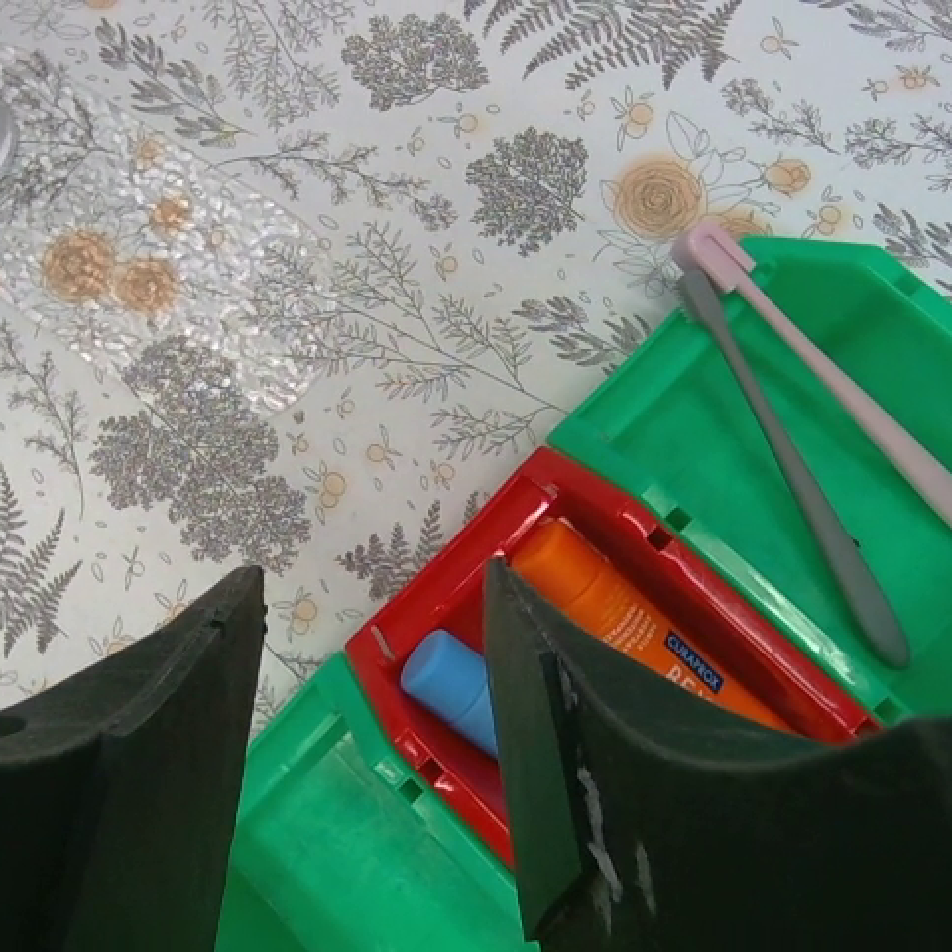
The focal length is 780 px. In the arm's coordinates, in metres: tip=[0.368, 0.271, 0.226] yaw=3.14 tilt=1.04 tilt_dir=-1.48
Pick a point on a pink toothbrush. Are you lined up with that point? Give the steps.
Pink toothbrush: at (707, 248)
Going straight down, the gripper lands at: (443, 598)
Gap right in the picture ≈ 0.104 m
Gap up in the picture ≈ 0.131 m
Picture right, in the arm's axes = (cos(yaw), sin(yaw)) = (cos(3.14), sin(3.14)) = (-1.000, 0.002)
Picture up, in the arm's axes = (-sin(yaw), cos(yaw)) = (-0.002, -1.000)
Move = gap right · picture right + gap up · picture up = 0.104 · (-1.000, 0.002) + 0.131 · (-0.002, -1.000) = (-0.104, -0.131) m
Goal = tip + move = (0.368, 0.271) + (-0.104, -0.131) = (0.264, 0.140) m
Length of the move = √((-0.104)² + (-0.131)²) = 0.167 m
Lined up (within 0.02 m)? 0.167 ≥ 0.02, so no
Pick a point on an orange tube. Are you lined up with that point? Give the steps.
Orange tube: at (552, 560)
Going straight down, the gripper lands at: (443, 598)
Gap right in the picture ≈ 0.042 m
Gap up in the picture ≈ 0.014 m
Picture right, in the arm's axes = (cos(yaw), sin(yaw)) = (cos(3.14), sin(3.14)) = (-1.000, 0.002)
Picture up, in the arm's axes = (-sin(yaw), cos(yaw)) = (-0.002, -1.000)
Move = gap right · picture right + gap up · picture up = 0.042 · (-1.000, 0.002) + 0.014 · (-0.002, -1.000) = (-0.042, -0.014) m
Goal = tip + move = (0.368, 0.271) + (-0.042, -0.014) = (0.326, 0.257) m
Length of the move = √((-0.042)² + (-0.014)²) = 0.044 m
Lined up (within 0.02 m)? 0.044 ≥ 0.02, so no
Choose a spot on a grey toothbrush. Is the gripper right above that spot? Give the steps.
Grey toothbrush: at (703, 306)
Going straight down, the gripper lands at: (443, 598)
Gap right in the picture ≈ 0.103 m
Gap up in the picture ≈ 0.111 m
Picture right, in the arm's axes = (cos(yaw), sin(yaw)) = (cos(3.14), sin(3.14)) = (-1.000, 0.002)
Picture up, in the arm's axes = (-sin(yaw), cos(yaw)) = (-0.002, -1.000)
Move = gap right · picture right + gap up · picture up = 0.103 · (-1.000, 0.002) + 0.111 · (-0.002, -1.000) = (-0.103, -0.111) m
Goal = tip + move = (0.368, 0.271) + (-0.103, -0.111) = (0.265, 0.160) m
Length of the move = √((-0.103)² + (-0.111)²) = 0.151 m
Lined up (within 0.02 m)? 0.151 ≥ 0.02, so no
